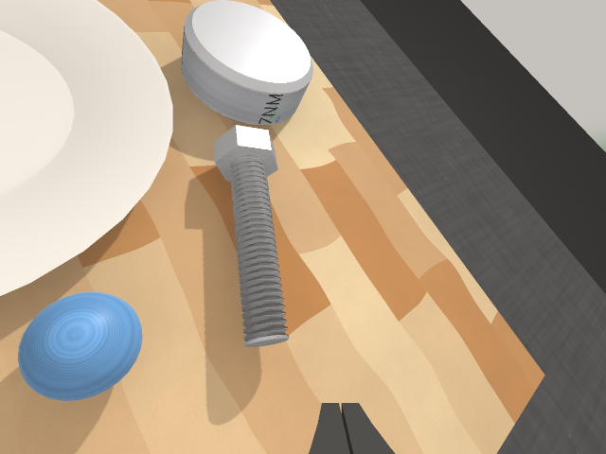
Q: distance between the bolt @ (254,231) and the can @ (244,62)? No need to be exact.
11 cm.
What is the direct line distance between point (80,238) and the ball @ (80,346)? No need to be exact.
5 cm.
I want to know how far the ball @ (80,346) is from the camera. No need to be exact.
9 cm.
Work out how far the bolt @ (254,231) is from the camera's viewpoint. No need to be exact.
15 cm.
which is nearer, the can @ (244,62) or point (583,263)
The can @ (244,62).
